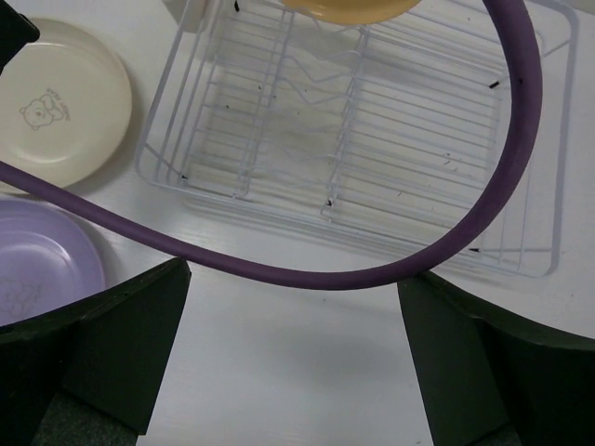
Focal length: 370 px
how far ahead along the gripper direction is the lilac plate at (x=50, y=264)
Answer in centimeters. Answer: 12.4 centimeters
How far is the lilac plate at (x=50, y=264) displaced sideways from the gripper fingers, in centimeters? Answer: left 26.1 centimeters
